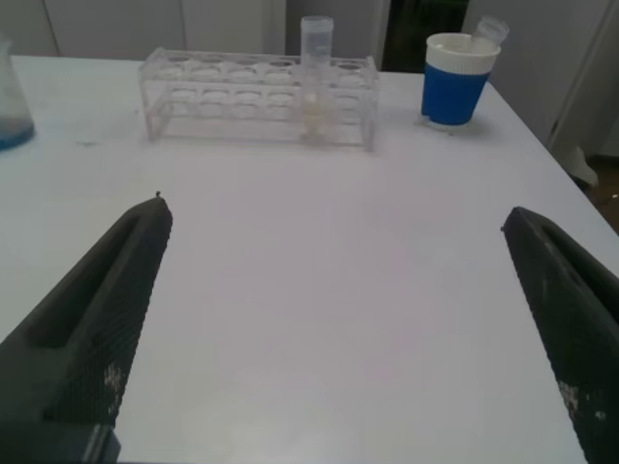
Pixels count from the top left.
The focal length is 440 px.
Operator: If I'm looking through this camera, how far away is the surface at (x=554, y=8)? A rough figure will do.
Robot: The camera is 1.35 m from the surface at (x=554, y=8).
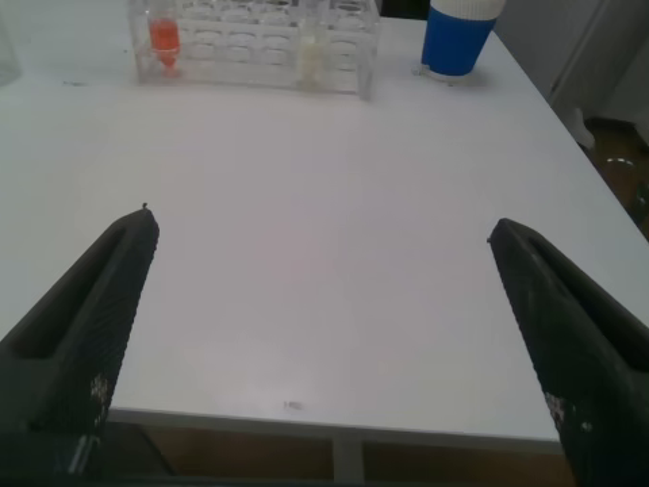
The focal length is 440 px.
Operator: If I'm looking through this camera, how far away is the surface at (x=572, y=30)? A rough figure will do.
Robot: The camera is 1.43 m from the surface at (x=572, y=30).
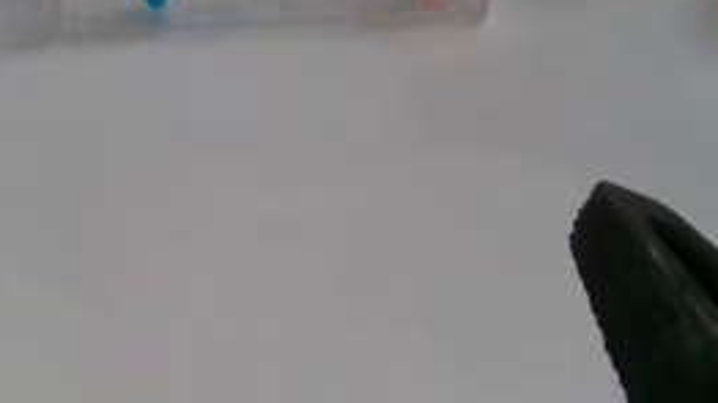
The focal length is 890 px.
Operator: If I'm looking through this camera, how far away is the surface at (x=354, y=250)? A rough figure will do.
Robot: The camera is 0.34 m from the surface at (x=354, y=250).
